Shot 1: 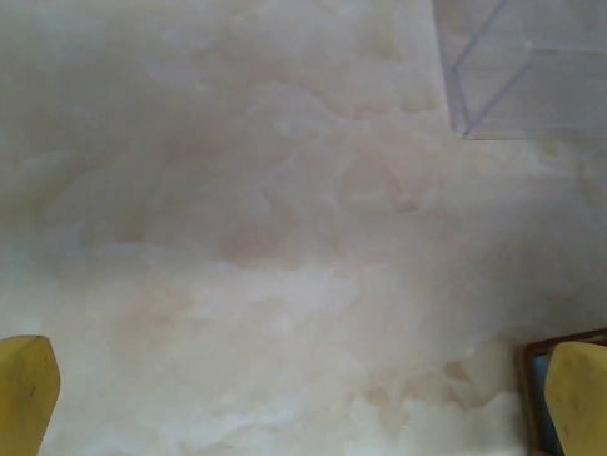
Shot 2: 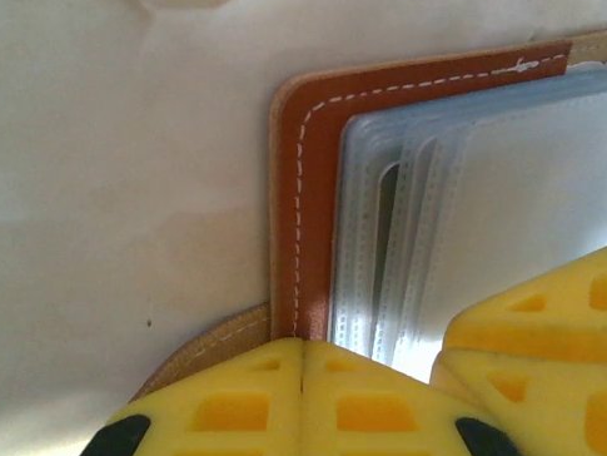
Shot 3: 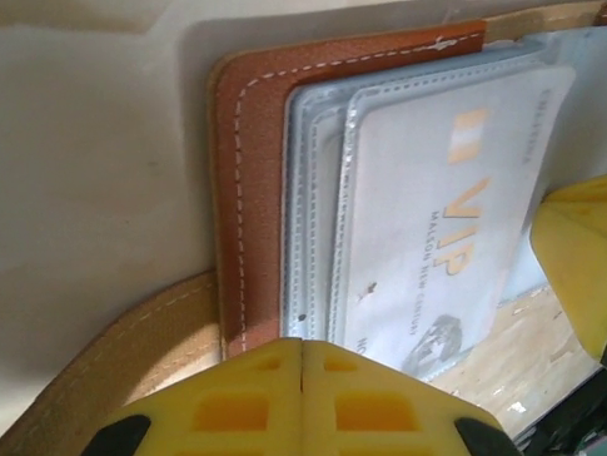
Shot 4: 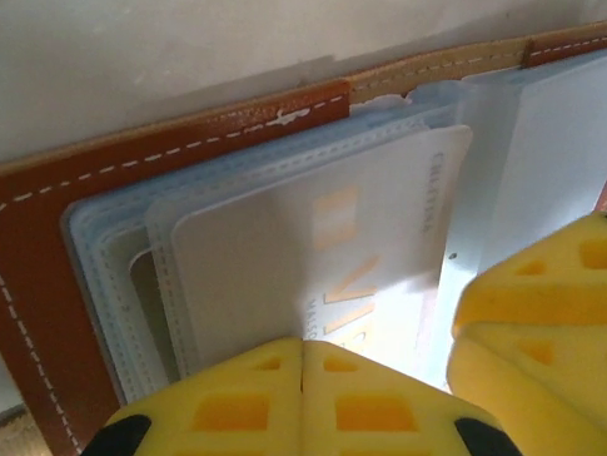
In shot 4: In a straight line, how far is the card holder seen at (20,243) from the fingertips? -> 56 millimeters.
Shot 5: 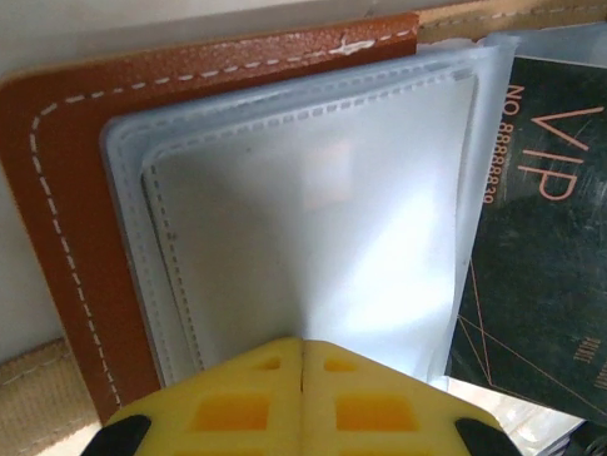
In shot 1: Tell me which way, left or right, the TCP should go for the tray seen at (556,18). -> Right.
